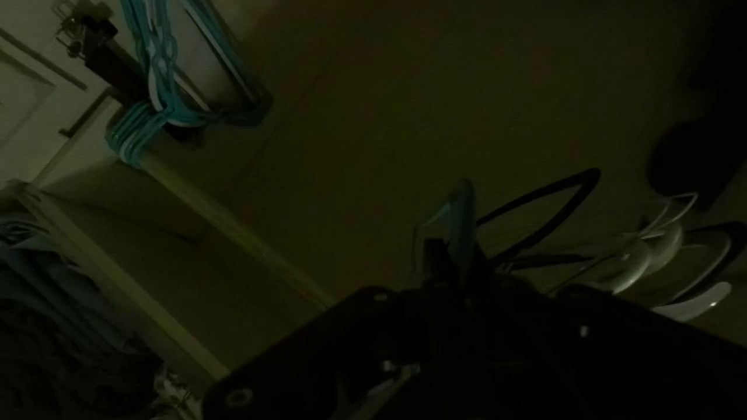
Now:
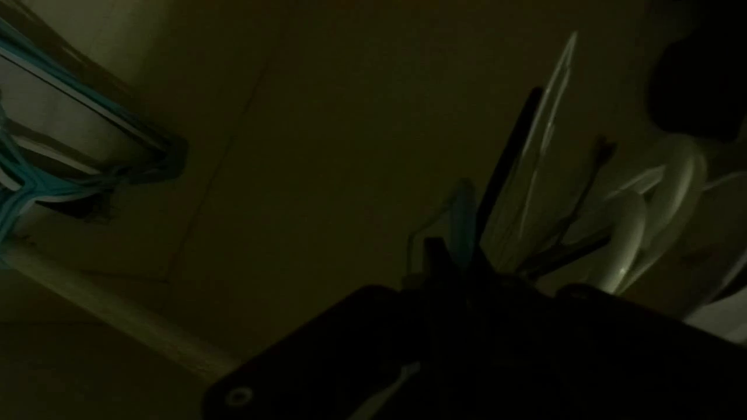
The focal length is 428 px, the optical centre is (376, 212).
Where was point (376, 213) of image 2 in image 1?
[406, 196]
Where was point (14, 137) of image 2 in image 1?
[173, 72]
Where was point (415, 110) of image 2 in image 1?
[459, 119]
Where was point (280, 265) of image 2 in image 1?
[315, 219]
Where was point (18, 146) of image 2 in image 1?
[174, 79]
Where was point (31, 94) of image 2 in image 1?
[187, 40]
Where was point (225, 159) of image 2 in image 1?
[287, 118]
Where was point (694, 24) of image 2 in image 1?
[701, 109]
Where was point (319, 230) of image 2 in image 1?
[355, 198]
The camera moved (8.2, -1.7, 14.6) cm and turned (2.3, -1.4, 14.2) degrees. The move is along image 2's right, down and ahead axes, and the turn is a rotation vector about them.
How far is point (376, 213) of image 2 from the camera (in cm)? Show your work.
In image 1: (406, 196)
Lens distortion: small
Without the rotation = (406, 196) rotated by (-2.3, 1.4, -14.2) degrees = (414, 205)
Disparity in x = 414 − 376 = 38 px
Pixels from centre = 414 − 376 = 38 px
Depth = (focal length × move right − pixels from centre × move ahead) ÷ disparity = (428 × 8.2 − 38 × 14.6) ÷ 38 = (3509.6 − 554.8) ÷ 38 = 2954.8 ÷ 38 = 77.8 cm
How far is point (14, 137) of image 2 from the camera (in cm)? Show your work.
In image 1: (173, 72)
Lens distortion: small
Without the rotation = (173, 72) rotated by (-2.3, 1.4, -14.2) degrees = (162, 143)
Disparity in x = 162 − 14 = 148 px
Pixels from centre = 162 − 376 = -214 px
Depth = (focal length × move right − pixels from centre × move ahead) ÷ disparity = (428 × 8.2 − (-214) × 14.6) ÷ 148 = (3509.6 − (-3124.4)) ÷ 148 = 6634 ÷ 148 = 44.8 cm
